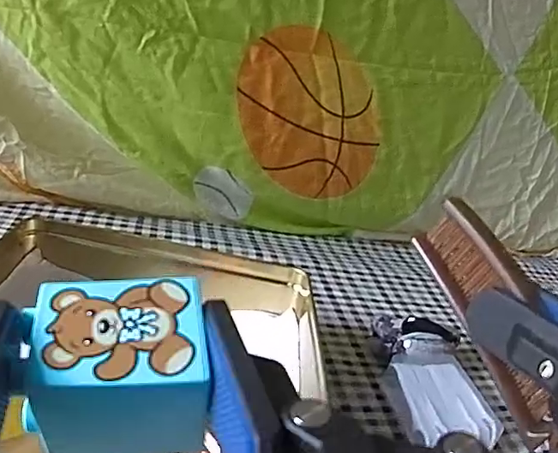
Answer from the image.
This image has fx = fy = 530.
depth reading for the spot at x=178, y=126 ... 46 cm
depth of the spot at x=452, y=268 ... 18 cm
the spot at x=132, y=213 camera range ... 51 cm
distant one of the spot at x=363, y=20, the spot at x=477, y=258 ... the spot at x=363, y=20
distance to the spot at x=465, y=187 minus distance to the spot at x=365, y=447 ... 50 cm
